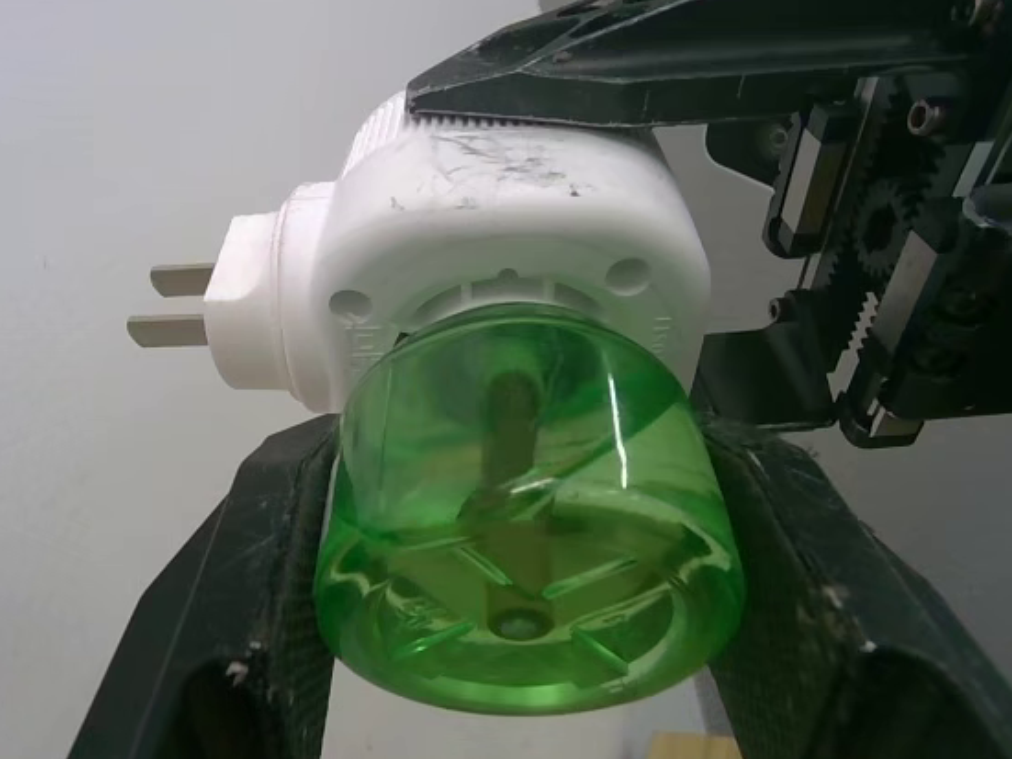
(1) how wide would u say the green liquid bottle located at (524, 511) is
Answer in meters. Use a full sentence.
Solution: Edge to edge, the green liquid bottle located at (524, 511) spans 0.037 m.
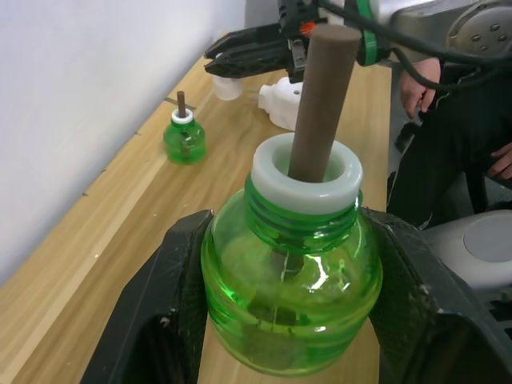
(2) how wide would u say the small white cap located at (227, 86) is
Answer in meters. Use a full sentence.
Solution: Edge to edge, the small white cap located at (227, 86) spans 0.028 m.
